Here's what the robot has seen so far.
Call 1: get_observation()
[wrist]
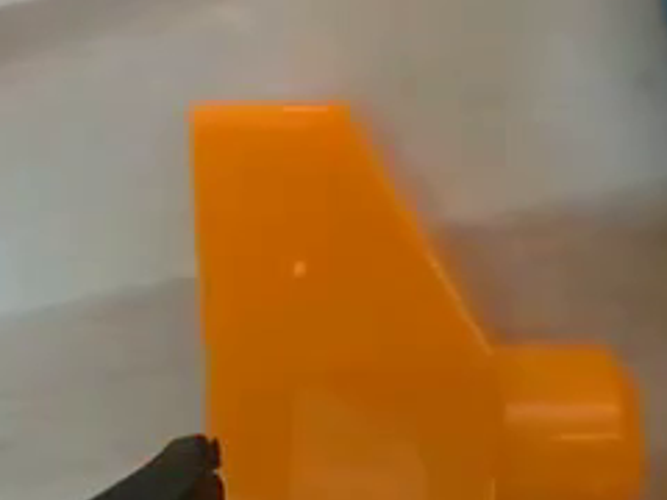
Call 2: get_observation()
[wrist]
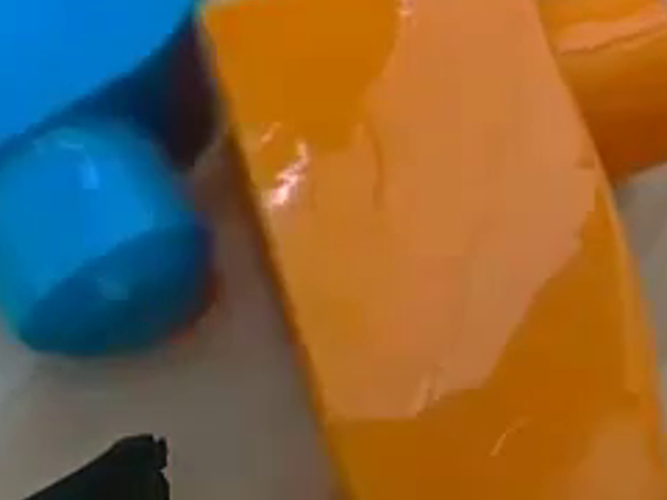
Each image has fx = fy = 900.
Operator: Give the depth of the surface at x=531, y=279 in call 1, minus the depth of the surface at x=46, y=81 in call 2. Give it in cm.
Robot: 3.7 cm
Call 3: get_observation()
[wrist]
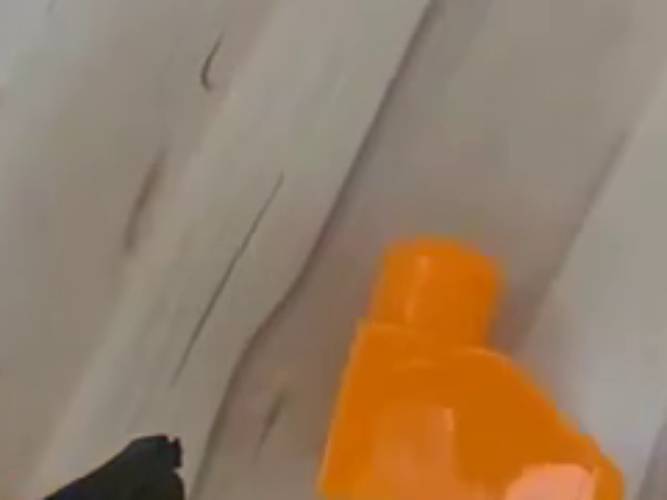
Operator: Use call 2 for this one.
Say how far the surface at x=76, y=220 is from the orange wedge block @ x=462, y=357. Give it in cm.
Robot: 4.5 cm
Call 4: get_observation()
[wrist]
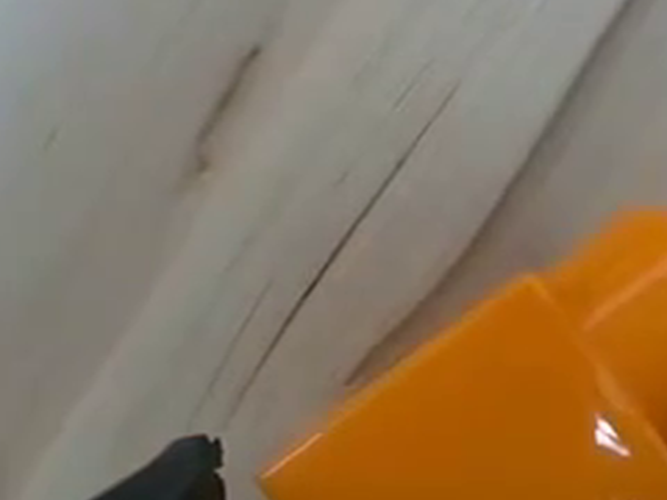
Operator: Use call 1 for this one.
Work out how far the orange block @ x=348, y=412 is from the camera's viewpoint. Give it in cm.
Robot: 11.3 cm
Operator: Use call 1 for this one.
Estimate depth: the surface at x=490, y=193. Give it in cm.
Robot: 13.8 cm
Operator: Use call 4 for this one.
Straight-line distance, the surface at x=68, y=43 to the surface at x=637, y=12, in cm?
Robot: 7.9 cm
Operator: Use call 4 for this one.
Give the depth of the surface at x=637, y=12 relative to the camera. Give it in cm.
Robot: 12.5 cm
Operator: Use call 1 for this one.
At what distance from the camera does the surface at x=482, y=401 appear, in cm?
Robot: 11.2 cm
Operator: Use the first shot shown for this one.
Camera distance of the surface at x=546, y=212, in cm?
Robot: 13.7 cm
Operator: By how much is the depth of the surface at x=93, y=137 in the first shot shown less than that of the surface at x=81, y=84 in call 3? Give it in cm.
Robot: 6.6 cm
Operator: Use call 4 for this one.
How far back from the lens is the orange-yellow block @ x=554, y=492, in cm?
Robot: 9.3 cm
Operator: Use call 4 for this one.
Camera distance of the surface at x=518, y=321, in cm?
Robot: 9.6 cm
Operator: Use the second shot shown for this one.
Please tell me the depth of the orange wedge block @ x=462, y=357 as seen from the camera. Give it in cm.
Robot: 9.1 cm
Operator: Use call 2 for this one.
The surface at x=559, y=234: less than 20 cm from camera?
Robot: yes
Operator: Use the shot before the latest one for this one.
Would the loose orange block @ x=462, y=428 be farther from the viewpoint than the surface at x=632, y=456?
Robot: no
